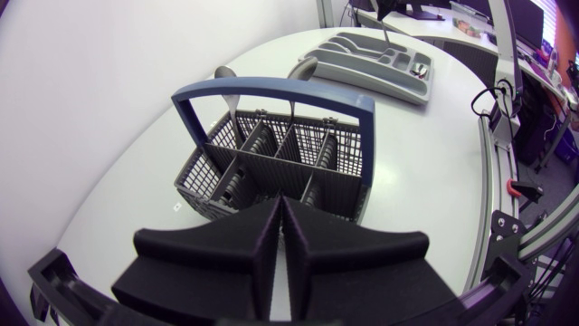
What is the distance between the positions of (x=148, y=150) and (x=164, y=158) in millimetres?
91

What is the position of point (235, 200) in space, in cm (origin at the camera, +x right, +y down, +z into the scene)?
(-6.0, 7.0, 26.1)

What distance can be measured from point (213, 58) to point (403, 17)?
1142mm

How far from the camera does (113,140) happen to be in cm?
50.5

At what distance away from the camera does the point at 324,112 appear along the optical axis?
44.6 cm

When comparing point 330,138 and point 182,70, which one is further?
point 182,70

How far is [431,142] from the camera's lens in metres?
0.327

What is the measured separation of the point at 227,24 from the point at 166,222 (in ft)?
2.468

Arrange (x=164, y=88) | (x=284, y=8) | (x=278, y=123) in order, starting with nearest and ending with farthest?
1. (x=278, y=123)
2. (x=164, y=88)
3. (x=284, y=8)

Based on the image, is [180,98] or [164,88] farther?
[164,88]

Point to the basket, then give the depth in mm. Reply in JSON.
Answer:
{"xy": [272, 158], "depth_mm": 236}

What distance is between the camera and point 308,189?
214 mm

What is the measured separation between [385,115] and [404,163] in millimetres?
131

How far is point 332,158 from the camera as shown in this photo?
0.829 ft

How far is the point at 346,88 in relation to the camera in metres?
0.490

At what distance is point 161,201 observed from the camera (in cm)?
37.0

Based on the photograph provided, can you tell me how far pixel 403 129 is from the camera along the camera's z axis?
0.366 metres

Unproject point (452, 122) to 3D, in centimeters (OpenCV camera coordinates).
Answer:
(39.1, -5.7, 34.4)
